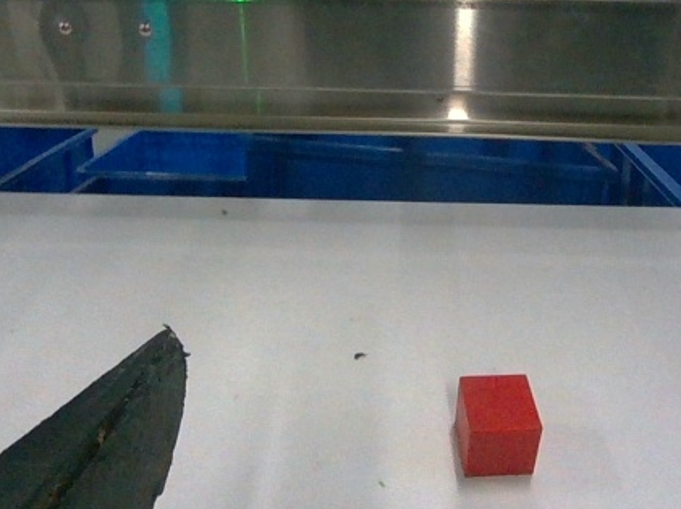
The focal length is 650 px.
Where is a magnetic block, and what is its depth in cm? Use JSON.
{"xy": [497, 424], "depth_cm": 30.7}
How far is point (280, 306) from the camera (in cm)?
43.3
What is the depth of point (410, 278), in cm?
46.1
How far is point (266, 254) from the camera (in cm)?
48.4
